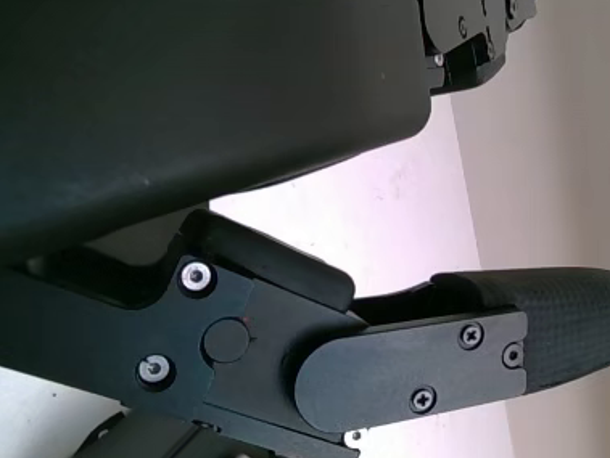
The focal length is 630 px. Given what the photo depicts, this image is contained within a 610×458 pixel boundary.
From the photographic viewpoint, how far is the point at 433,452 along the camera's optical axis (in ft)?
1.271

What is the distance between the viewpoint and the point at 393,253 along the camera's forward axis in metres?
0.361

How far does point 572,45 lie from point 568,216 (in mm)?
116

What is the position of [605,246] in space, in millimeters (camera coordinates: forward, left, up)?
(423, -211, -12)

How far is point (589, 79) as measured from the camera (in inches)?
15.49

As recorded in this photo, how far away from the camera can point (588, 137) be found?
1.331 ft

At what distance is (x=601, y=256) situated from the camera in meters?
0.427

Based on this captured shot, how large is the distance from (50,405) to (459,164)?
13.28 inches

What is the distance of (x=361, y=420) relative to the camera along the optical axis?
0.086 meters

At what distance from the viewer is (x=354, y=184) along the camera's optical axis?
329 mm

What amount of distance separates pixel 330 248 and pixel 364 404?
0.732 ft

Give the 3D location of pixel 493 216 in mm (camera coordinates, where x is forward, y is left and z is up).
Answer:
(461, -141, 10)

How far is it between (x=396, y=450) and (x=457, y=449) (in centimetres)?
9.3

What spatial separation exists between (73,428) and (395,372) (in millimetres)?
143

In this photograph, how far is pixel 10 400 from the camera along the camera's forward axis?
0.181 meters

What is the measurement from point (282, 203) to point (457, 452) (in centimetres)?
24.5

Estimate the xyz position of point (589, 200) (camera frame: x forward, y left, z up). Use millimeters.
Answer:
(419, -197, 20)

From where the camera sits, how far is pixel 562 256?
17.45 inches
